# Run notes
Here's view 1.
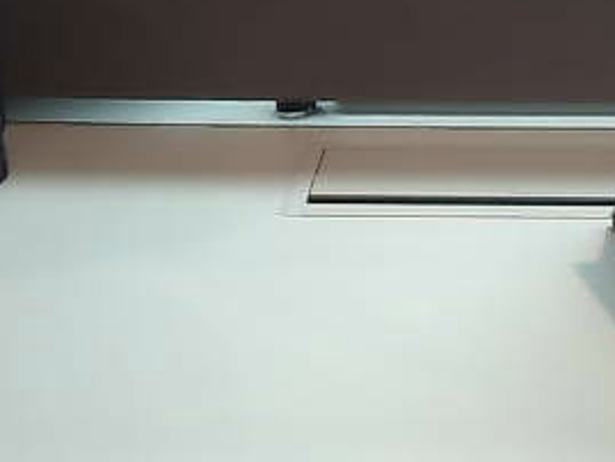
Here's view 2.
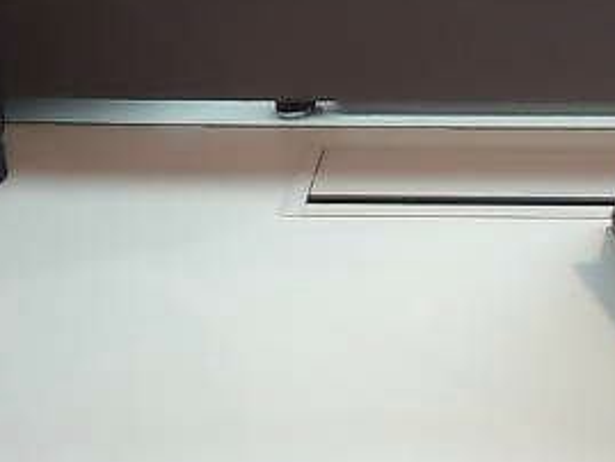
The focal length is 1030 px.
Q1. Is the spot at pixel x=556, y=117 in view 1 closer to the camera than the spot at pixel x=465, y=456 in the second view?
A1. no

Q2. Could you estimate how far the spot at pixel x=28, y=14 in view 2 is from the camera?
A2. 28.1 inches

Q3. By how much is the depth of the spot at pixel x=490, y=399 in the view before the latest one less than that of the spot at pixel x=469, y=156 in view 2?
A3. 9.8 inches

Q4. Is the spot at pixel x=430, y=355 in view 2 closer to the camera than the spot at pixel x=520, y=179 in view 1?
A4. yes

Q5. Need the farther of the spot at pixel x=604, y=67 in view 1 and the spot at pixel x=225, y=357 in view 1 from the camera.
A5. the spot at pixel x=604, y=67 in view 1

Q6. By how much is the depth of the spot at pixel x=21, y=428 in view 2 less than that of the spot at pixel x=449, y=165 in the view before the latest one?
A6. 9.1 inches

